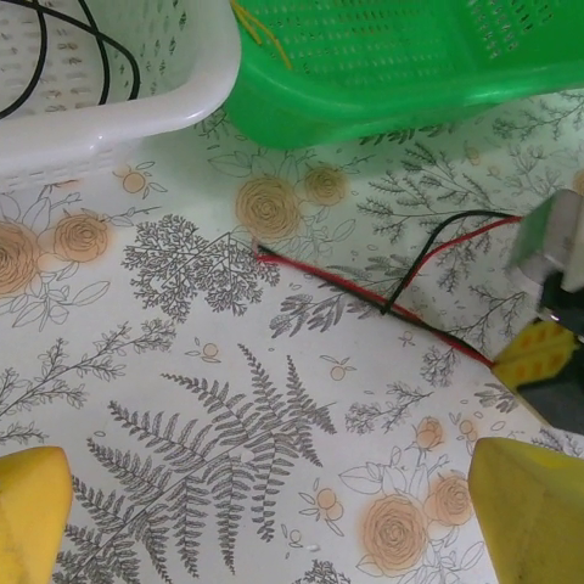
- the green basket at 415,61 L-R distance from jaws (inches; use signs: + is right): 4.2
